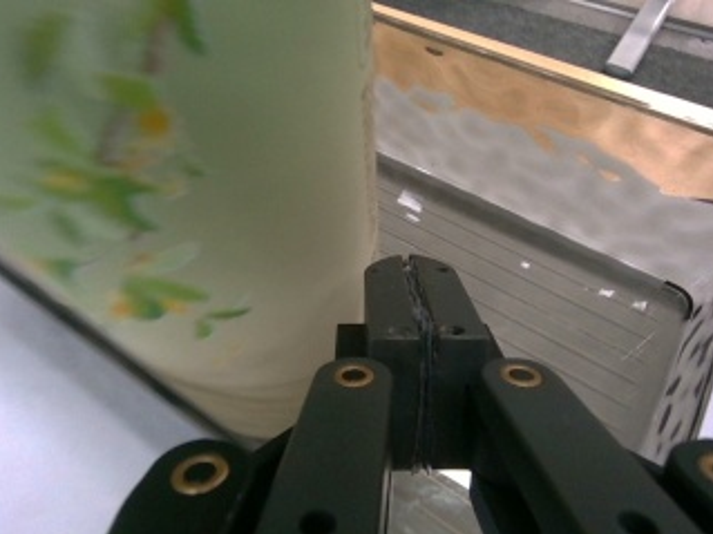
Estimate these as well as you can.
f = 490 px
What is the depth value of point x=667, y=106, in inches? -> About 6.1 in
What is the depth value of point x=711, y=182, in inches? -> About 6.3 in
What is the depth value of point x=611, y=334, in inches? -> About 7.6 in
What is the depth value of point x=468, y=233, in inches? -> About 8.6 in
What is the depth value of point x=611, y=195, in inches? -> About 7.3 in
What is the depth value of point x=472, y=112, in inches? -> About 7.6 in
